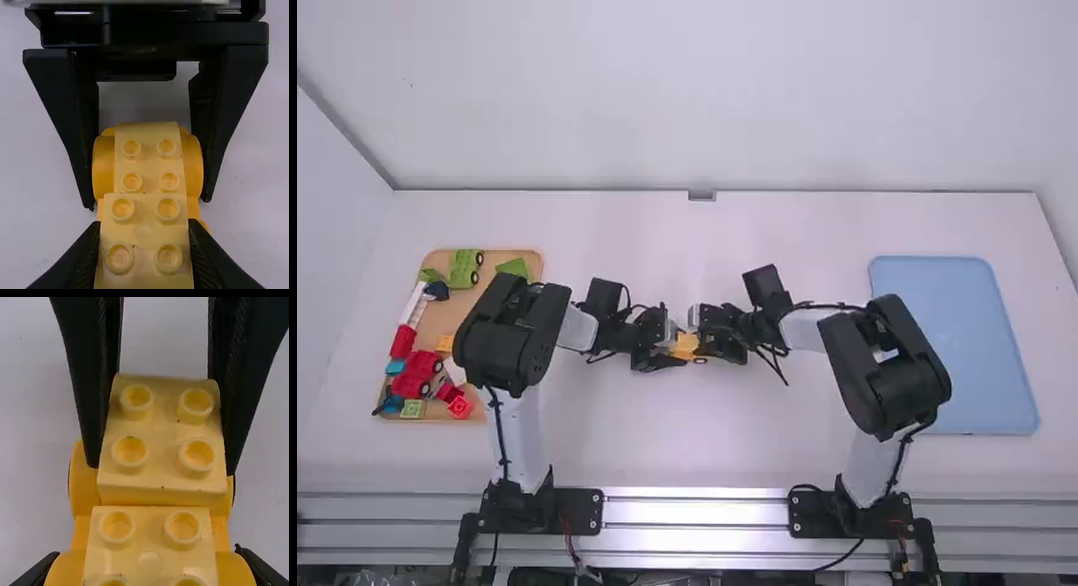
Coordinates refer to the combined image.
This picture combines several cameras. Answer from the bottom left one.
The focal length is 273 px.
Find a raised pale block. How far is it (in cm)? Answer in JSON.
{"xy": [162, 436], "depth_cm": 7.2}
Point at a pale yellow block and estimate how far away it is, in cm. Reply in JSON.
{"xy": [150, 559], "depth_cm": 6.2}
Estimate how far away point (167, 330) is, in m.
0.203
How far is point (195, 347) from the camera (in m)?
0.190
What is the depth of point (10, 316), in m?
0.217
